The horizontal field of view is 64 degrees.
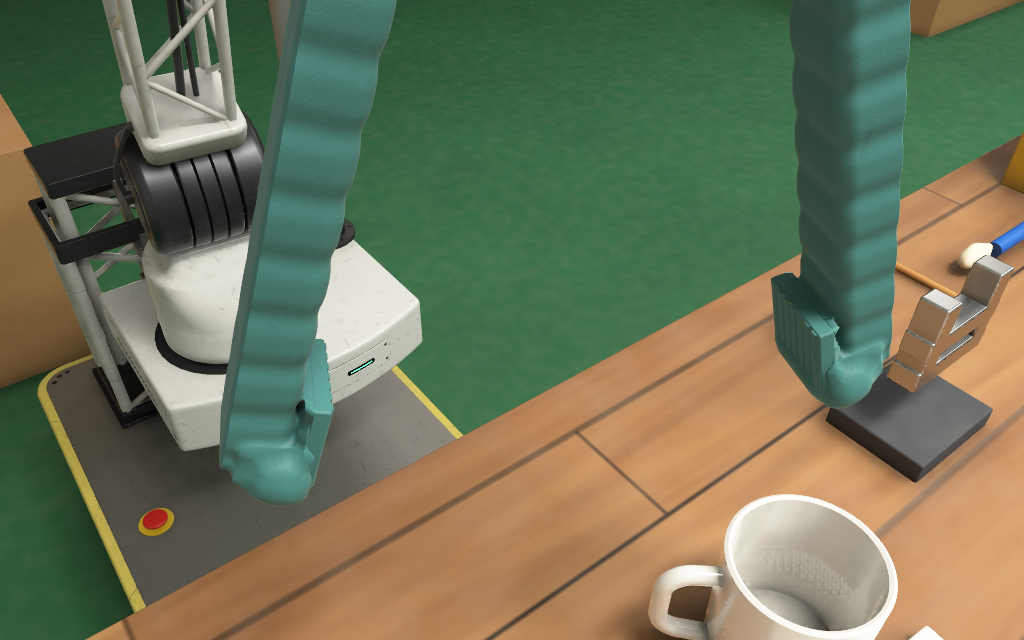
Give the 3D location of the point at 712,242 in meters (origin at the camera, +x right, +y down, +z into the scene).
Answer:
(0.545, -0.211, 2.228)

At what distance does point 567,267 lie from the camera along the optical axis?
6.989 feet

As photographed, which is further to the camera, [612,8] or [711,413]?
[612,8]

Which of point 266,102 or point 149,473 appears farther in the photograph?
point 266,102

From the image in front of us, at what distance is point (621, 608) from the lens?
524 mm

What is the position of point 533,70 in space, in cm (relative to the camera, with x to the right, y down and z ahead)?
(8.2, -95.1, 312.2)

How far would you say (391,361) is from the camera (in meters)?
1.151

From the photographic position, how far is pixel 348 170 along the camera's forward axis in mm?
214

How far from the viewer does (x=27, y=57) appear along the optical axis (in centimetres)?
316.8

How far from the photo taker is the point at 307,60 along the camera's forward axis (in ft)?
0.634

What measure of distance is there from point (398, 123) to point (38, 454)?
157.3 cm

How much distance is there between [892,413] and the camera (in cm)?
63.5

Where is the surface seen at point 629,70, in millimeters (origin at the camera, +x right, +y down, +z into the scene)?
(449, -954, 3132)

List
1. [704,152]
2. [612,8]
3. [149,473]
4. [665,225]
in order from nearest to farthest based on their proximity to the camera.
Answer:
1. [149,473]
2. [665,225]
3. [704,152]
4. [612,8]

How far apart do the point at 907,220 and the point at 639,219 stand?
144.0 centimetres

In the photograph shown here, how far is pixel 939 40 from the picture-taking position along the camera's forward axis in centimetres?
341.0

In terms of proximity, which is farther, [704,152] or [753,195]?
[704,152]

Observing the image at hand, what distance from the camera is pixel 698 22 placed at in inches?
139.56

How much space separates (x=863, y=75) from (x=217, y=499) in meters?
1.144

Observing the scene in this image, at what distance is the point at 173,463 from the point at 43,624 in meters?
0.390

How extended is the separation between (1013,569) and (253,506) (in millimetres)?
958

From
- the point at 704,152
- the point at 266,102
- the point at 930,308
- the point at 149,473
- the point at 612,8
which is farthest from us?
the point at 612,8

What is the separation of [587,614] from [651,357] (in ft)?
0.837
